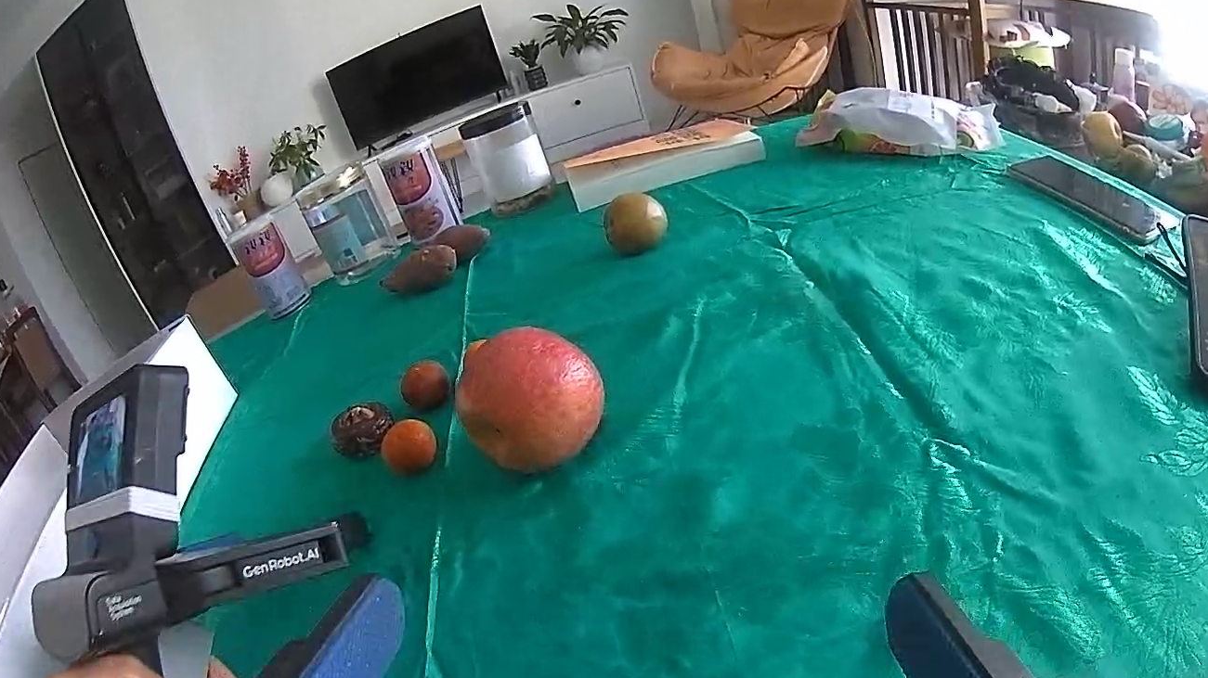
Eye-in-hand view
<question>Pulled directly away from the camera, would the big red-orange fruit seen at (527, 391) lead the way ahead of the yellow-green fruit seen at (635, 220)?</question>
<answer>no</answer>
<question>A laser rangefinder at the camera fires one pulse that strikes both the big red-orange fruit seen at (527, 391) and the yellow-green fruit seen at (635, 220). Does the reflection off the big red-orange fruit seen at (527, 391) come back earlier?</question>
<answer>yes</answer>
